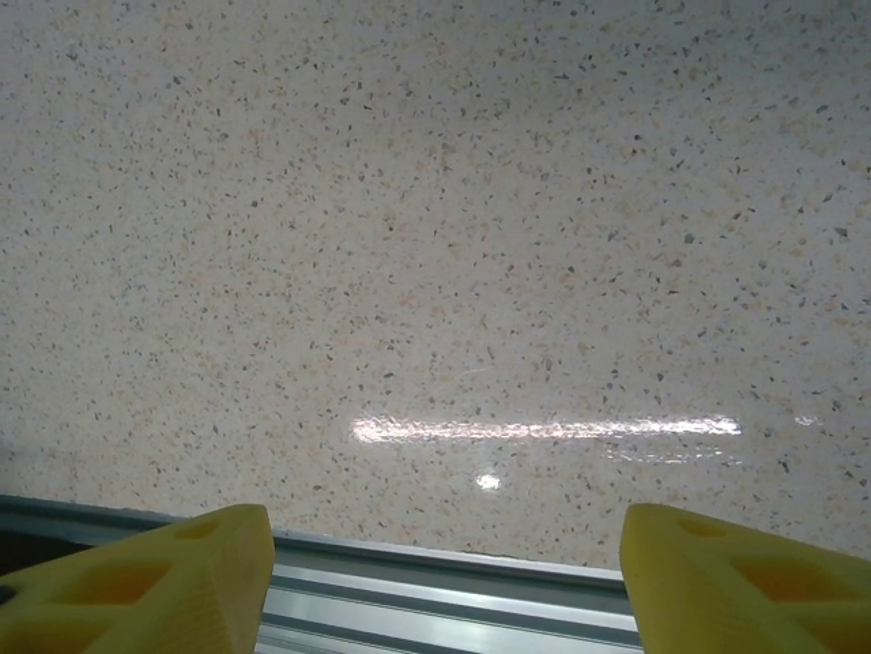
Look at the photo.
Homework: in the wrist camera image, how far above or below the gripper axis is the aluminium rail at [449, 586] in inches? 6.9 inches down
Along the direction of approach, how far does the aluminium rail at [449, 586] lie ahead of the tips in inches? 5.0 inches
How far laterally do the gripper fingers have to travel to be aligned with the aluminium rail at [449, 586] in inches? 0.2 inches right
